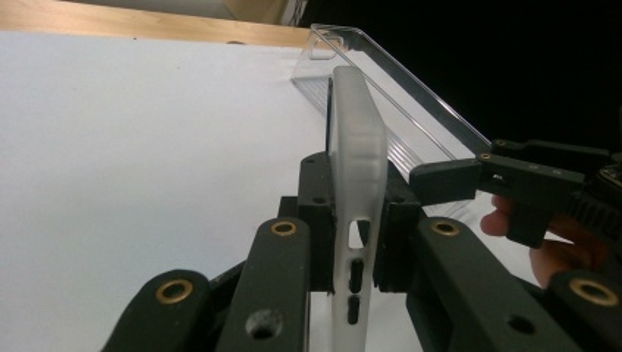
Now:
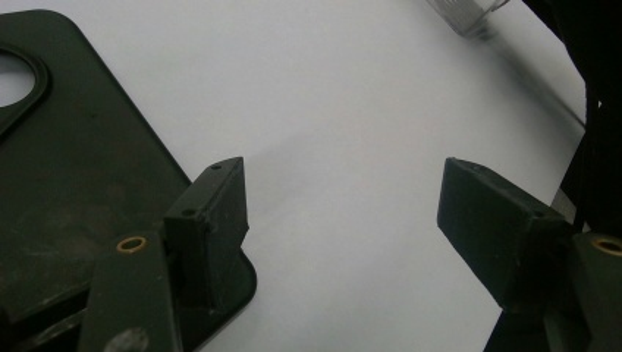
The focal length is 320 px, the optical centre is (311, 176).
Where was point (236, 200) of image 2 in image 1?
on the gripper
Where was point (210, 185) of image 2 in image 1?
on the gripper
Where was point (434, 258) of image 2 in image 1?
out of view
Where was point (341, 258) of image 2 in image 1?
out of view
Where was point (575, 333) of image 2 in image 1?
on the gripper
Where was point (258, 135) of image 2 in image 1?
out of view
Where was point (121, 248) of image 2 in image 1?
on the gripper
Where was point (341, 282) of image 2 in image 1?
out of view
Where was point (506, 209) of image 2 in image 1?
on the gripper
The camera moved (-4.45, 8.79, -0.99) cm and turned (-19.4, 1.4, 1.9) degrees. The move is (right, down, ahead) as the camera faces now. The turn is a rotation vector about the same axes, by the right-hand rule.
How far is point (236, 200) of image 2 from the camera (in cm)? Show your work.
In image 1: it moves with the camera, so can't triangulate
Depth by eye ≈ 9.7 cm
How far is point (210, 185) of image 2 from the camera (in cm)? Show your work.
In image 1: it moves with the camera, so can't triangulate
Depth by eye ≈ 8.6 cm
